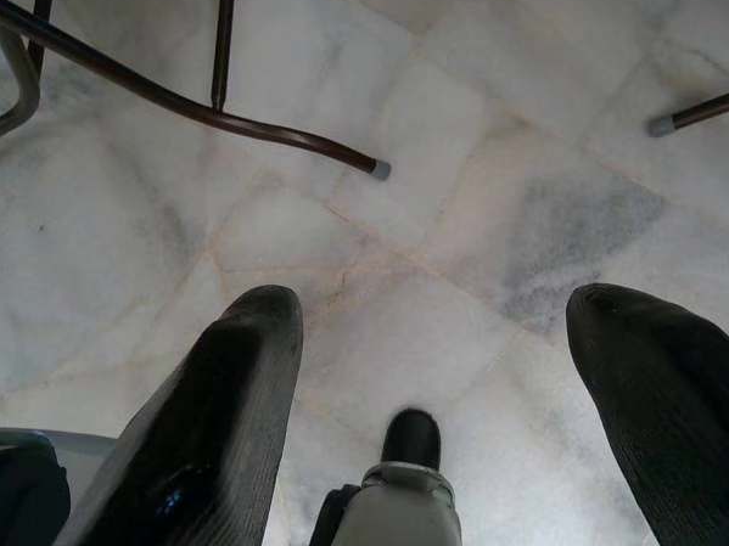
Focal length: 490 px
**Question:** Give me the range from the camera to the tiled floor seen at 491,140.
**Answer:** 0.695 m.

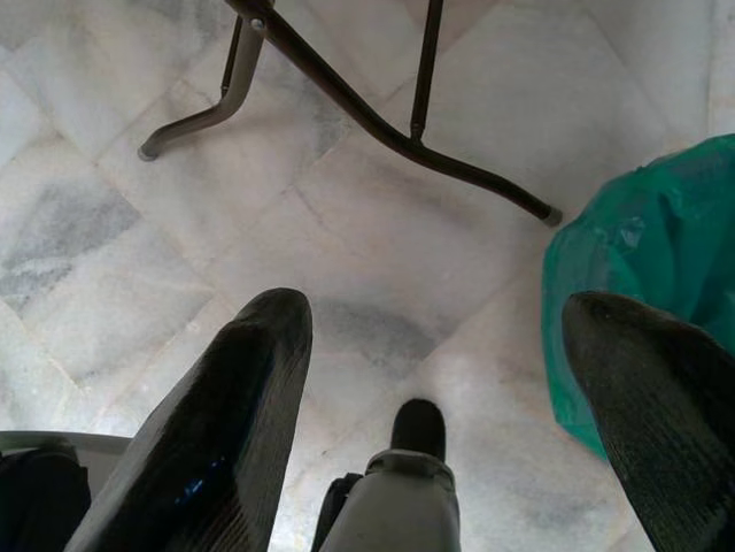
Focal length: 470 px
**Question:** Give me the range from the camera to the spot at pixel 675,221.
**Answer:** 0.380 m.

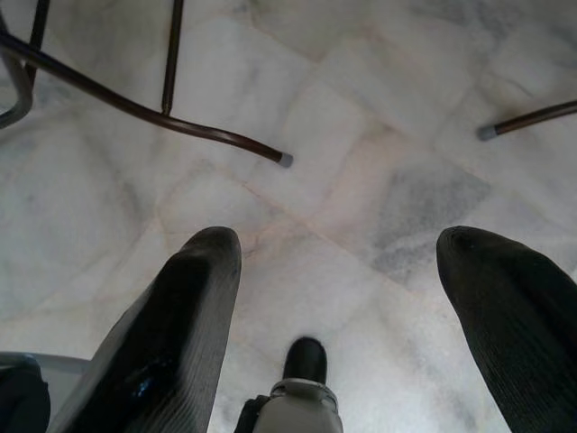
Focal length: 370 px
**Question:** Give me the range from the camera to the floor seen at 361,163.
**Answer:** 0.703 m.

